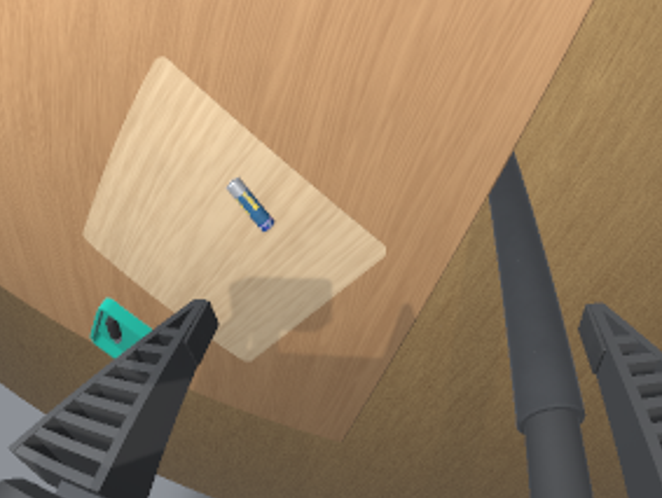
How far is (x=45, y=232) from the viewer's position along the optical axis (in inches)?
18.83

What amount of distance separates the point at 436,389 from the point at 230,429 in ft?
4.794

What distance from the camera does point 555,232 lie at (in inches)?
47.22

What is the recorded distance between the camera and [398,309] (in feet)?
1.320

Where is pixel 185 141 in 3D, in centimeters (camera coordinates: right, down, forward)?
(-12.7, -8.8, 34.4)

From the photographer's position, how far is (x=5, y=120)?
0.387 meters

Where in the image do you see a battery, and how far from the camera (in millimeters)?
(251, 204), 351 millimeters

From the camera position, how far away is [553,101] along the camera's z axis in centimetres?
96.3

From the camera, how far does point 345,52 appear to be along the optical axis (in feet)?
0.883

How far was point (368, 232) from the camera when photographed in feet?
1.164

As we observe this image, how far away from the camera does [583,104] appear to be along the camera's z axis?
0.940 m

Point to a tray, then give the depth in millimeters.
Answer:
[122,316], 513 millimeters

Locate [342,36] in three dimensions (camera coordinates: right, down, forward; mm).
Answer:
(3, -143, 262)
